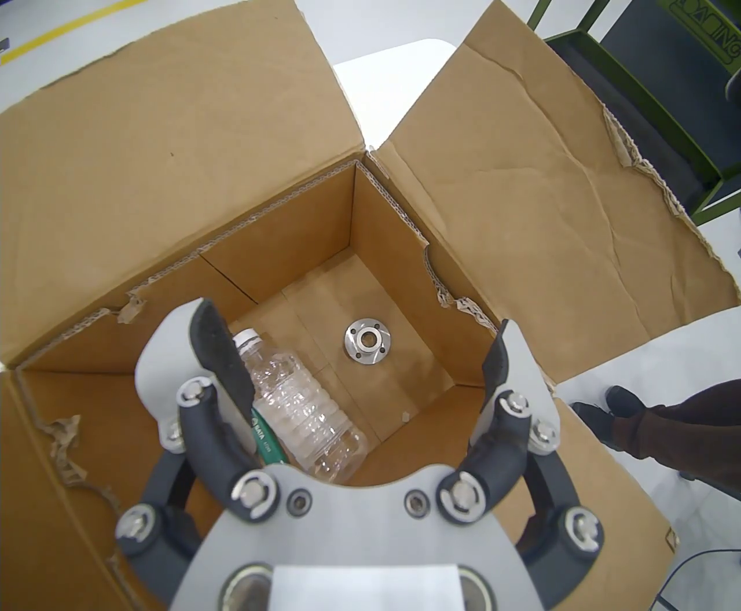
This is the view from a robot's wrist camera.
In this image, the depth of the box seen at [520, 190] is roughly 182 mm.
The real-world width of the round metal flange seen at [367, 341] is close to 57 mm.
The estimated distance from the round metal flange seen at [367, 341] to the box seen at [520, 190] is 223 mm.
